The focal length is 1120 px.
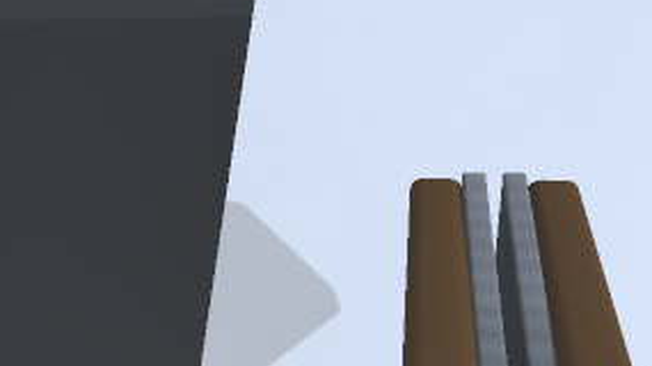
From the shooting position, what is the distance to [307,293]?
0.12 metres

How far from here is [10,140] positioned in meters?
0.19

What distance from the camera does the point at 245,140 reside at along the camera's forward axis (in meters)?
0.13

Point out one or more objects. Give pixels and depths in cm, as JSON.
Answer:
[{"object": "block", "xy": [495, 99], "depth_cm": 12.4}]

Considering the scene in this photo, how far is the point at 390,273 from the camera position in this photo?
0.12 meters

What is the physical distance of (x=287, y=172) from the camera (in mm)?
125

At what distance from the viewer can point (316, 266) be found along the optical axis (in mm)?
125

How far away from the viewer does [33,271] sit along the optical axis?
0.606 feet
